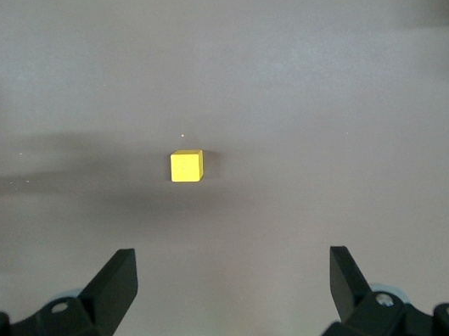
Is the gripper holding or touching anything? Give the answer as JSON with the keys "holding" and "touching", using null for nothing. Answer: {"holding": null, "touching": null}
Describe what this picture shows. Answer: A small yellow cube sits on a plain grey surface, with two black gripper fingers reaching in from the bottom corners.
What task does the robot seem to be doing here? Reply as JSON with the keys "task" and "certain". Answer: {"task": "possibly reaching for an object to pick it up", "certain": false}
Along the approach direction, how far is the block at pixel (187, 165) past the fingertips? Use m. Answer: 0.401 m or so.
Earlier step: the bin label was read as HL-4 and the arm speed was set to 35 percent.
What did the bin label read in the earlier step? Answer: The bin label read HL-4.
